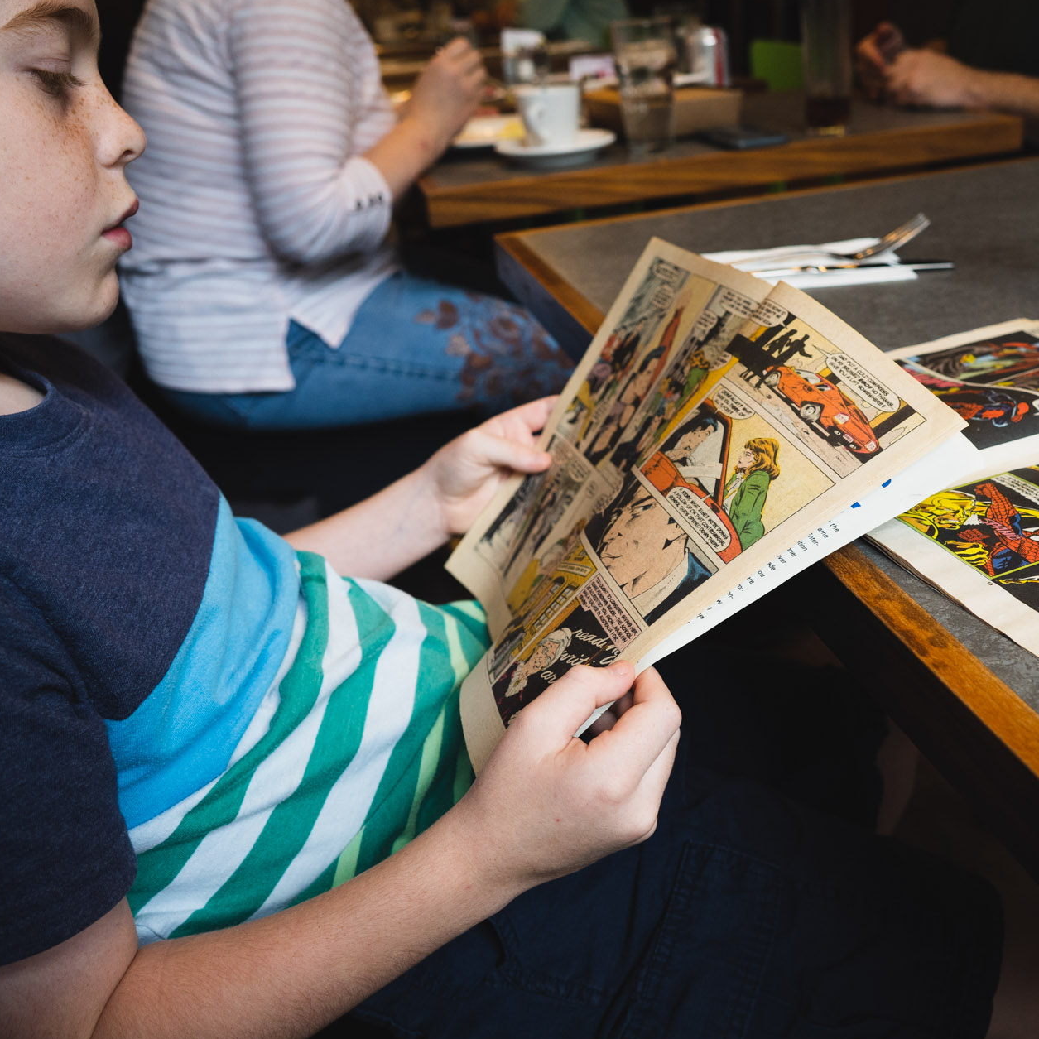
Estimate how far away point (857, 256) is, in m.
0.973
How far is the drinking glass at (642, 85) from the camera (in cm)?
154.4
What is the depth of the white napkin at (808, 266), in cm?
93.9
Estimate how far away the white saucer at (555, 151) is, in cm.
157.2
